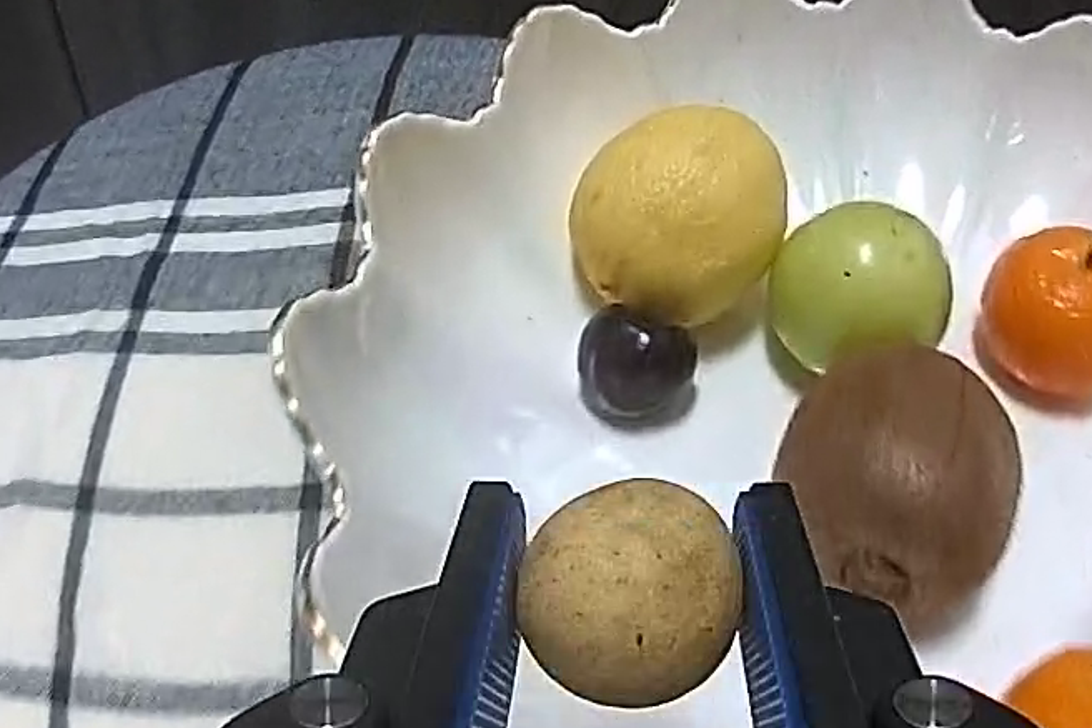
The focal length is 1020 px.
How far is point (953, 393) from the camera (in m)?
0.211
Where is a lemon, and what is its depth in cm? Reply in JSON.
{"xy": [681, 207], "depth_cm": 24.9}
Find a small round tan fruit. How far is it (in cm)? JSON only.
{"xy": [635, 567], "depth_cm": 10.2}
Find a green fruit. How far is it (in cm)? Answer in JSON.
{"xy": [866, 274], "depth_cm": 24.4}
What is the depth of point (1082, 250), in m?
0.255
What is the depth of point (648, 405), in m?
0.252
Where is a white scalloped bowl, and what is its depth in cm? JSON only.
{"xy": [421, 380], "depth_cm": 23.2}
